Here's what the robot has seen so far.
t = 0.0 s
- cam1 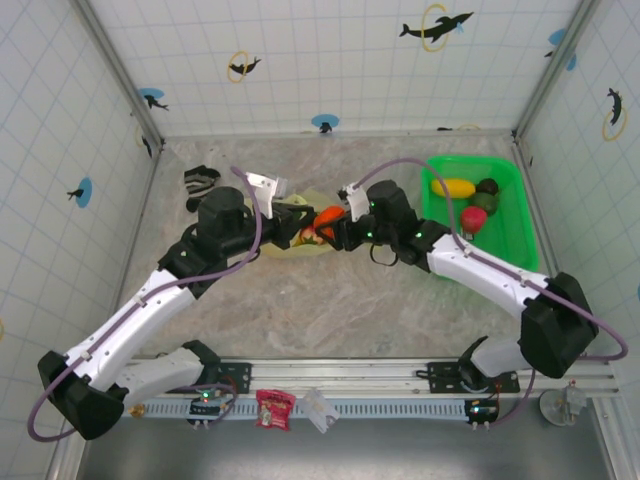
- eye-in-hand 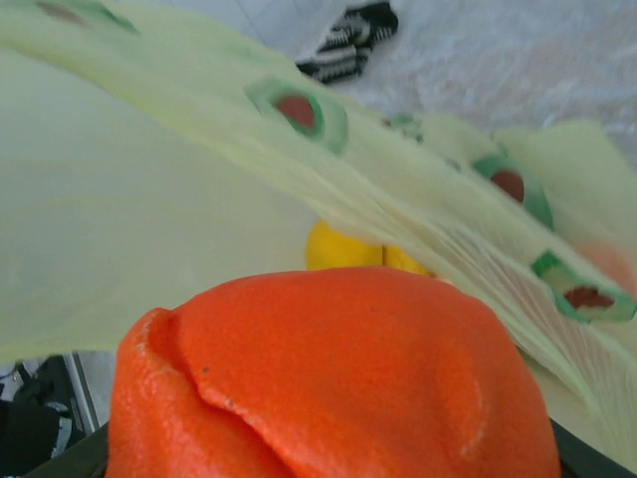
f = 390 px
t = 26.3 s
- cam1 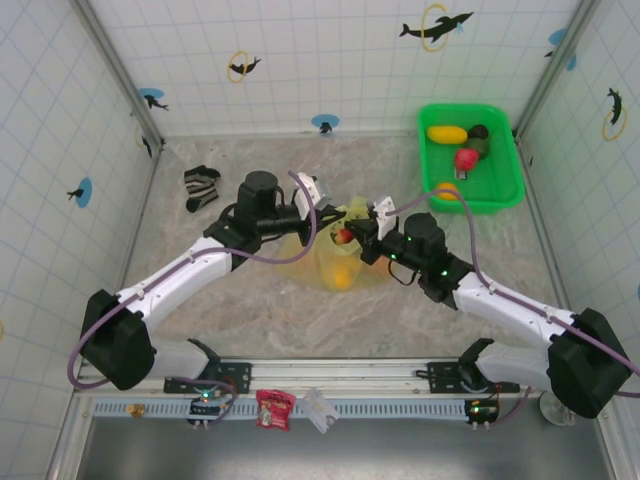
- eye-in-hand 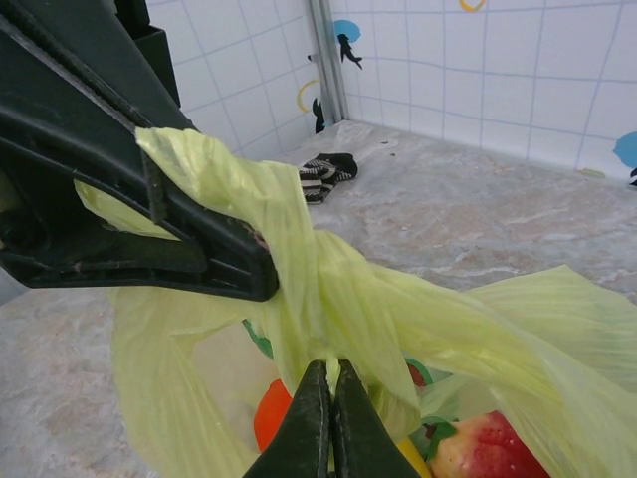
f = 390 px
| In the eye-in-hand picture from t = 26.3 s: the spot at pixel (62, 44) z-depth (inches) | 3 |
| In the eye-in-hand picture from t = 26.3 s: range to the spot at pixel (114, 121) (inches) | 3 |
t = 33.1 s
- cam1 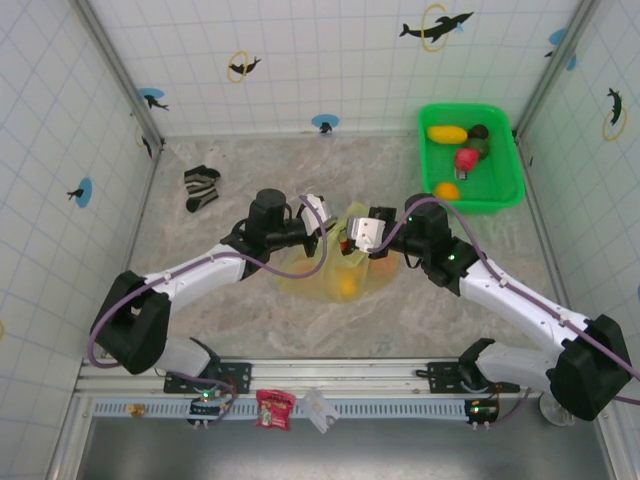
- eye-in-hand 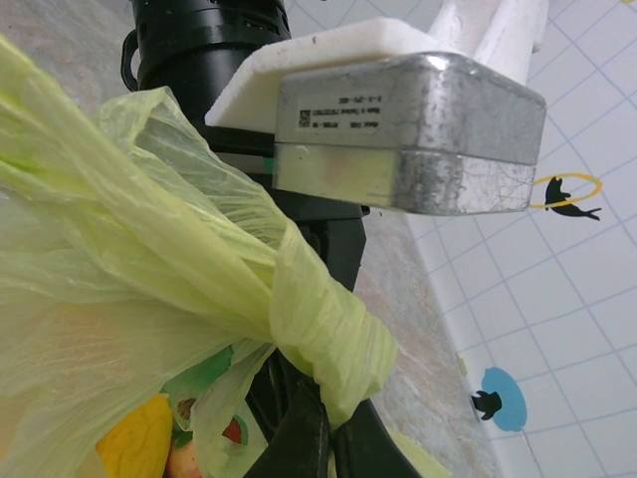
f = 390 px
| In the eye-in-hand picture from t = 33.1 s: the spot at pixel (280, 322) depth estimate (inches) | 3 |
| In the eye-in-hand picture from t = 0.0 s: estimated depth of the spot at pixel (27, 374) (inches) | 17 |
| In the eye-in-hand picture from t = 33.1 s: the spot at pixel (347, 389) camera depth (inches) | 3 |
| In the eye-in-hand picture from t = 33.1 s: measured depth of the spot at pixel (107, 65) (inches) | 18 |
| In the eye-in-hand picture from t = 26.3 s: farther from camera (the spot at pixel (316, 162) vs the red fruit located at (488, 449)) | spot at pixel (316, 162) |
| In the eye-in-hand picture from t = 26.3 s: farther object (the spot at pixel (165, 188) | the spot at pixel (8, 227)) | spot at pixel (8, 227) |
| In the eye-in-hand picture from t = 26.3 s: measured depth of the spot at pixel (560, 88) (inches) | 20 |
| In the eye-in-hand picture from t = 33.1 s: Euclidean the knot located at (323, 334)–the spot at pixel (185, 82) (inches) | 4 |
